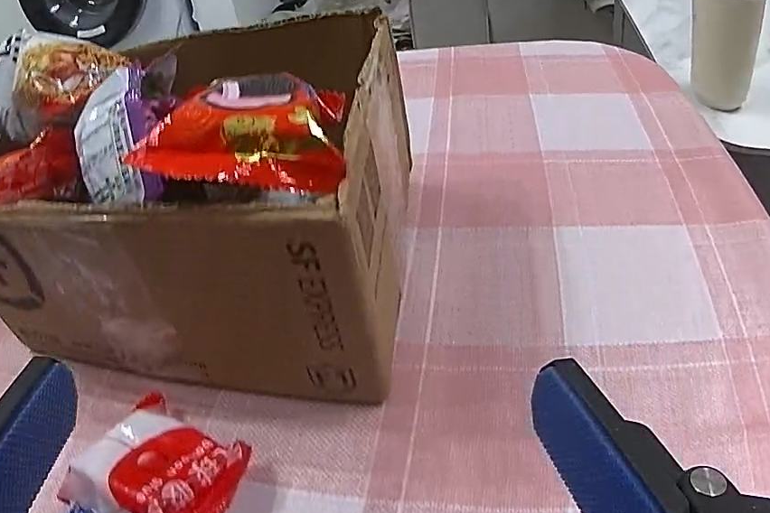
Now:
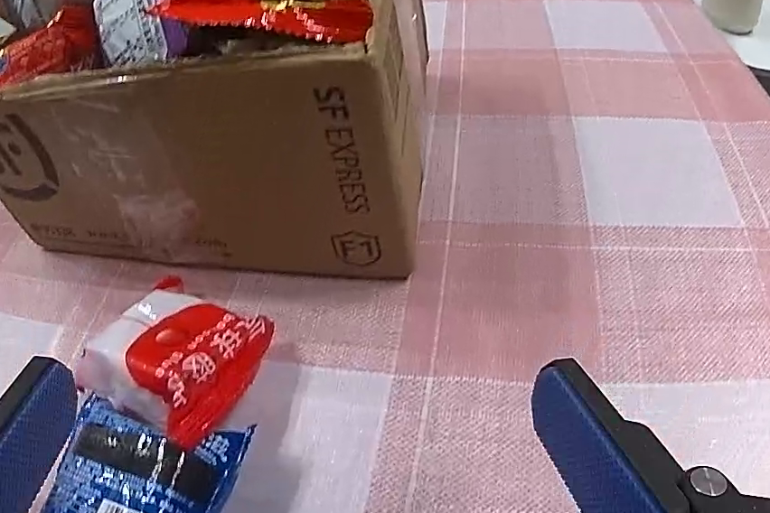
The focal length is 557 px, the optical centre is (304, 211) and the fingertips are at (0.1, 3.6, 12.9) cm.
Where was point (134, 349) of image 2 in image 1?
[116, 471]
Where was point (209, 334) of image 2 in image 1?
[188, 461]
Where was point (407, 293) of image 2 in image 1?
[381, 418]
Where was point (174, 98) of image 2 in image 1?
[152, 240]
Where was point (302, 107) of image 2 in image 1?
[276, 258]
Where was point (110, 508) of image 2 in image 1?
out of view
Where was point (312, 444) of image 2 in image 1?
out of view
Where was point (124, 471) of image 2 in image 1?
out of view
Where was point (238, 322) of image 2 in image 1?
[215, 449]
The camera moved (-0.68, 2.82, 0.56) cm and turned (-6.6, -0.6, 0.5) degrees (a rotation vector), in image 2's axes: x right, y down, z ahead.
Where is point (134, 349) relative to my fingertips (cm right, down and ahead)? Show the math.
In image 1: (116, 471)
Lens distortion: too large to triangulate
Depth ≈ 19.9 cm
Right of the camera ≈ -6.5 cm
Down from the camera ≈ 5.2 cm
Offset = (right, down, depth) − fingertips = (-6.5, 5.2, 19.9) − (0.1, 3.6, 12.9) = (-6.6, 1.6, 7.0) cm
Would the fingertips close on that exact spot? no
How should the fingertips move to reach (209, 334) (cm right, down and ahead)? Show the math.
In image 1: (188, 461)
Lens distortion: too large to triangulate
Depth ≈ 20.3 cm
Right of the camera ≈ -3.6 cm
Down from the camera ≈ 4.6 cm
Offset = (right, down, depth) − fingertips = (-3.6, 4.6, 20.3) − (0.1, 3.6, 12.9) = (-3.7, 1.0, 7.4) cm
Would the fingertips close on that exact spot? no
